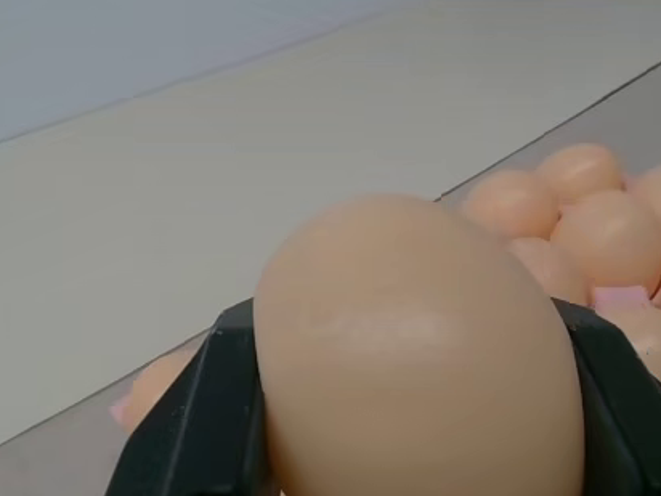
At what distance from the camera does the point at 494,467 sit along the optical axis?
0.06m

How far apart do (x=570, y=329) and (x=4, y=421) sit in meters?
0.21

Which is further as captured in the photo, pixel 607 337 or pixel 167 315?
pixel 167 315

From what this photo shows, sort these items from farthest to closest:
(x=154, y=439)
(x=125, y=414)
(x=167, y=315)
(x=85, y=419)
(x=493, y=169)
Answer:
(x=493, y=169), (x=167, y=315), (x=85, y=419), (x=125, y=414), (x=154, y=439)

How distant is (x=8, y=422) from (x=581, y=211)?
0.707 ft

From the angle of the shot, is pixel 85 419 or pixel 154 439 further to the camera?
pixel 85 419

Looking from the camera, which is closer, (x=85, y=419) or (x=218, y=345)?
(x=218, y=345)

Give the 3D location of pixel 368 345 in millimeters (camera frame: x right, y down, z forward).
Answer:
(4, 10, 67)

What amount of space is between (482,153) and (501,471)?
32.8cm

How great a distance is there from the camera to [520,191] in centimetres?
23.6

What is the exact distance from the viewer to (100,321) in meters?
0.28

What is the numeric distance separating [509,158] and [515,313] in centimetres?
31.1

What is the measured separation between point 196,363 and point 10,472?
0.17m

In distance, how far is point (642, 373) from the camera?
7.0 centimetres

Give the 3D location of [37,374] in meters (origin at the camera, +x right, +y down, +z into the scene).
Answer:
(-0.116, 0.050, 0.247)

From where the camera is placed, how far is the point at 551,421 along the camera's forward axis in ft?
0.21

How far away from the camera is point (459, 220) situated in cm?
8.4

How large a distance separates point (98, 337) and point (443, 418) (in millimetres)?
229

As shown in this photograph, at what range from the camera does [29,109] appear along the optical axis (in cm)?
54.6

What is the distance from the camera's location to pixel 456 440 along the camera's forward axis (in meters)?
0.06

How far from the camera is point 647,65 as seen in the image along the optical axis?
1.554 feet

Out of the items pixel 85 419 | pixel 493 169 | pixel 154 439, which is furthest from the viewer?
pixel 493 169

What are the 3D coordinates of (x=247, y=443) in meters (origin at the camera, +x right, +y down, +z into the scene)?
(-0.008, 0.020, 0.062)
